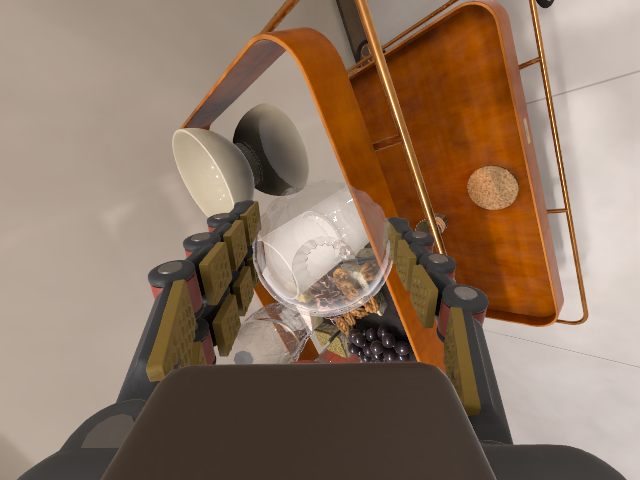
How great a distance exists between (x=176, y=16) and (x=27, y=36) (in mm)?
253

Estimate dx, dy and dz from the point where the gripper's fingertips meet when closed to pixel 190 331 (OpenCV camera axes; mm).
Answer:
(-42, 26, -74)

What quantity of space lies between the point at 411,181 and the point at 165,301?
75.9cm

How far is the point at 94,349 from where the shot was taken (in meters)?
0.533

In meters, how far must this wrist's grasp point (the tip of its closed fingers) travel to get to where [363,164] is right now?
0.143

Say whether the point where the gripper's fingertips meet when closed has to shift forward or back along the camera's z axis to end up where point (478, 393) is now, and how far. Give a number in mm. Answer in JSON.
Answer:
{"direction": "back", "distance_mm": 98}

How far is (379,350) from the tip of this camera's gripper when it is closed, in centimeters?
24.6

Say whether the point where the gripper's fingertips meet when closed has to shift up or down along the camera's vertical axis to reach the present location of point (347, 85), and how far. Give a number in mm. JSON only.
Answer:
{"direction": "up", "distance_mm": 143}

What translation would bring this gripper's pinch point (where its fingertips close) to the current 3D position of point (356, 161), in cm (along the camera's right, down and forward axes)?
(3.2, -7.6, 11.0)

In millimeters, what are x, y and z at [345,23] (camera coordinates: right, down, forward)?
(75, -634, 880)

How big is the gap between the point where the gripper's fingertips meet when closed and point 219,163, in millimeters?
250

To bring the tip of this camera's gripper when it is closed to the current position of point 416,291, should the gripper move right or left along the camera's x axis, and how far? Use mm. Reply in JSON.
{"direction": "right", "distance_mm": 38}

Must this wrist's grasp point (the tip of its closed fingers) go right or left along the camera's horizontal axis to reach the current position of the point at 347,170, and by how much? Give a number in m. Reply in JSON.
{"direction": "right", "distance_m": 0.023}

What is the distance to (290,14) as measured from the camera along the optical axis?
77.3 centimetres

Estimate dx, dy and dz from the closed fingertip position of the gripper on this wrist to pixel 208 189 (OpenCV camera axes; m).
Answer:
(-0.183, -0.086, 0.322)

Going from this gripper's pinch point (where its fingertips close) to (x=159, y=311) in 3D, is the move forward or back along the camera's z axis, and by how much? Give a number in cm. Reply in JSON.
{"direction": "back", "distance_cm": 8.6}

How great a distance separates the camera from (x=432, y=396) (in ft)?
0.092

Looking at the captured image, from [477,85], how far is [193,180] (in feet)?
1.779

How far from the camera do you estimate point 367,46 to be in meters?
0.869

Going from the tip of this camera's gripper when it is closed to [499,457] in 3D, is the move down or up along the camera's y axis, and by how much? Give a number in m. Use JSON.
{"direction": "down", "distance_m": 0.028}
